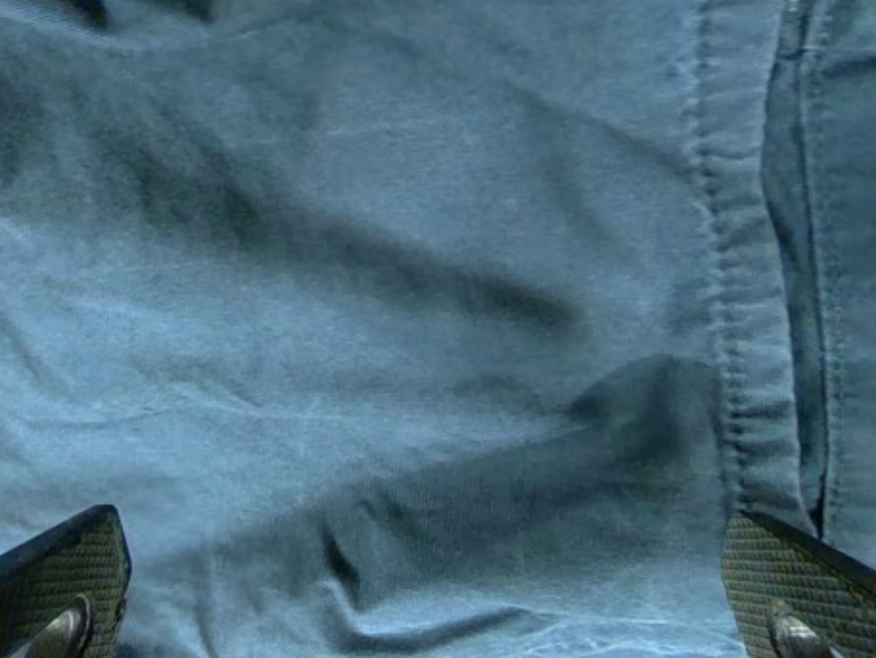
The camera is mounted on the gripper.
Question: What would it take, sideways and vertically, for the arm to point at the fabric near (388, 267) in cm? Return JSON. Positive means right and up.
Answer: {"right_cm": -1.0, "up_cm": 2.7}

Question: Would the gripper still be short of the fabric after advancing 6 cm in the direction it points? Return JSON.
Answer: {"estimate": false}

